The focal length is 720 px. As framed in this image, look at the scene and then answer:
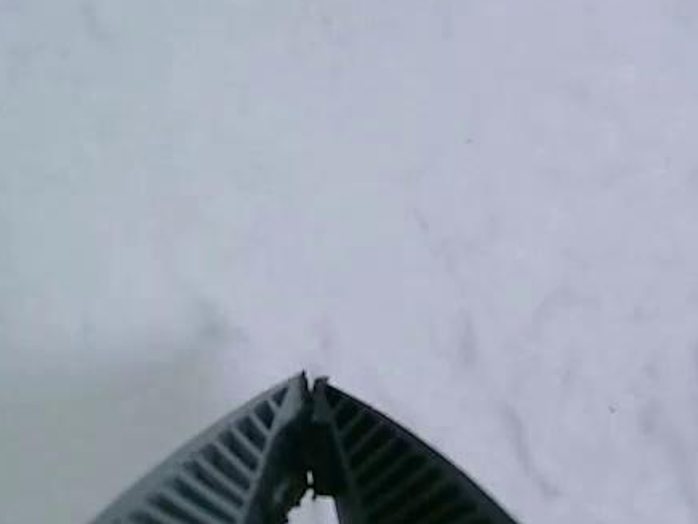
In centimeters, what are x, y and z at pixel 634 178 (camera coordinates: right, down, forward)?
(5.9, -1.7, 15.0)

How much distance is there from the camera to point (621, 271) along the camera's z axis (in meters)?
0.149

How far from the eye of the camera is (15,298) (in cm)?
15.0

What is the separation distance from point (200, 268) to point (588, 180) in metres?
0.082

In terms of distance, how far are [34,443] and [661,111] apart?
146mm

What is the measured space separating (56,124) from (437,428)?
10.1 cm

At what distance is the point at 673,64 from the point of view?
15.1 centimetres

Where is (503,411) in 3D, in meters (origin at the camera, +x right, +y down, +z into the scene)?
(0.032, 0.031, 0.148)

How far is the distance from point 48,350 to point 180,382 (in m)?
0.028

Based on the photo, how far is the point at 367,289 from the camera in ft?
0.490

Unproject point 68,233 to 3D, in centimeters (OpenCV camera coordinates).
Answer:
(-5.8, -0.6, 15.1)

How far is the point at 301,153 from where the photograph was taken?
0.151m

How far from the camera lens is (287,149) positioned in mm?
151

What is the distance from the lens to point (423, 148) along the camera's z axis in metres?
0.150

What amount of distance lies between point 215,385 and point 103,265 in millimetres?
34

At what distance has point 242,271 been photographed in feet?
0.491

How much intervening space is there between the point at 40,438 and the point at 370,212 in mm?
82

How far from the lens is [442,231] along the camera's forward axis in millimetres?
150
